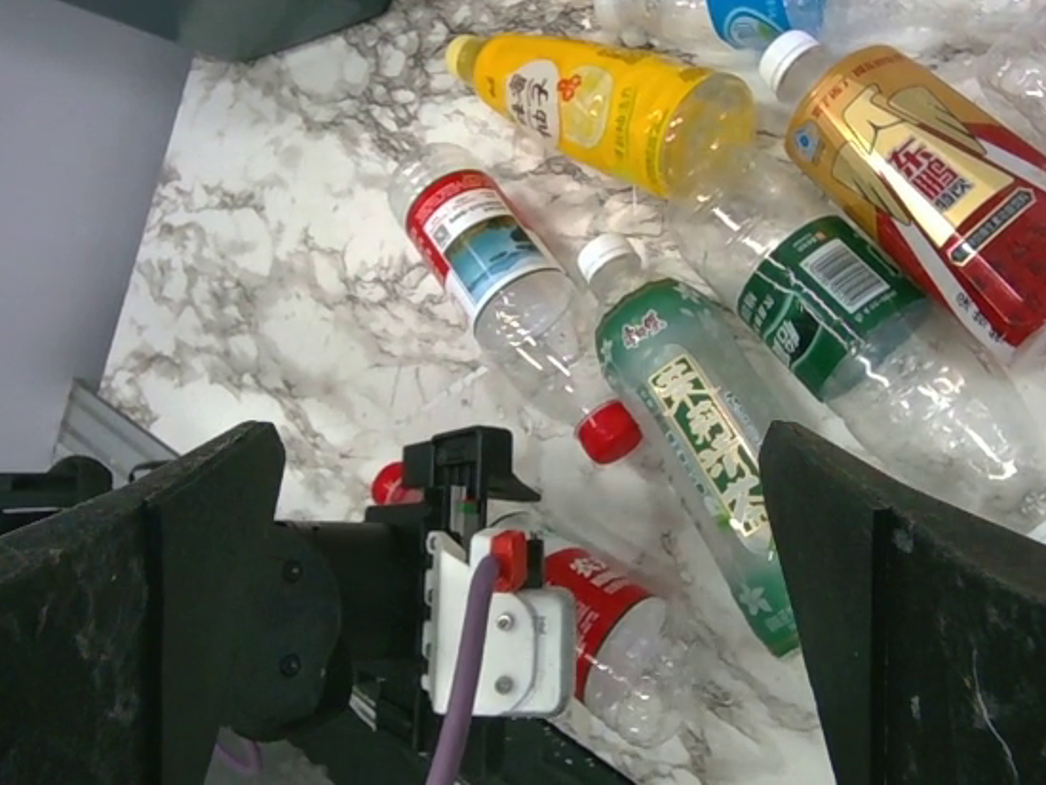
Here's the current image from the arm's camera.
what move in the camera's directions, left/right, up/down and forward/back, gets the green label @ (824, 289) to where the yellow bottle @ (639, 111) is? I need it in centimetres.
left by 7, up by 9, forward by 6
I need to know whether the yellow bottle @ (639, 111) is too wide for fingers that open to 10 cm. Is it?
no
Does the green label @ (824, 289) measure narrower than 10 cm?
yes
